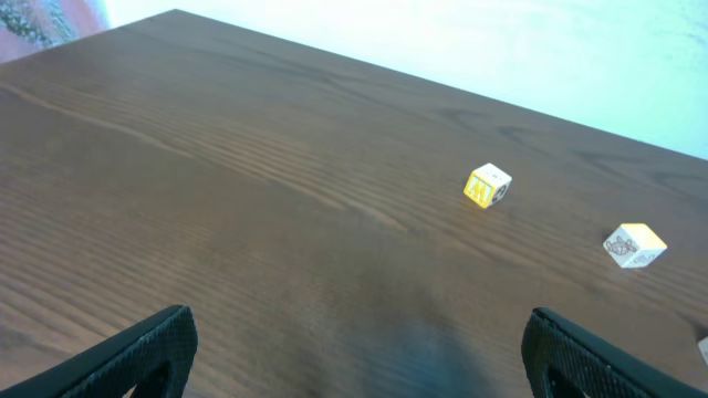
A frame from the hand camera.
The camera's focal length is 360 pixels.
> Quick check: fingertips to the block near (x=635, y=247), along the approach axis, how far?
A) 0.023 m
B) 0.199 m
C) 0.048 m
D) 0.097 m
B) 0.199 m
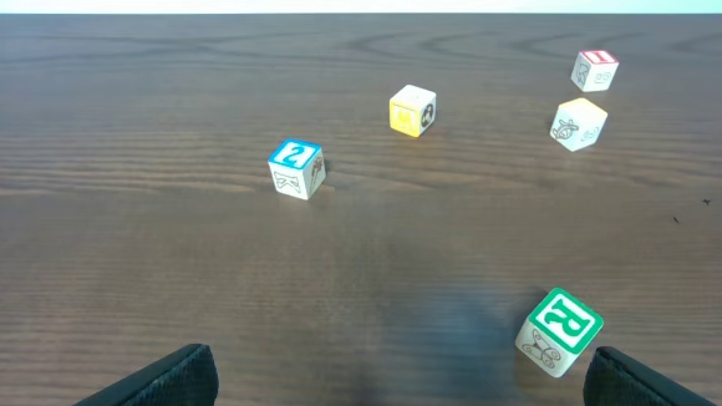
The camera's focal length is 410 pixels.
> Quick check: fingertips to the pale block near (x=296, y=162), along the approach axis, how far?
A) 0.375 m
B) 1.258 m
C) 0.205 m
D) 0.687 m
C) 0.205 m
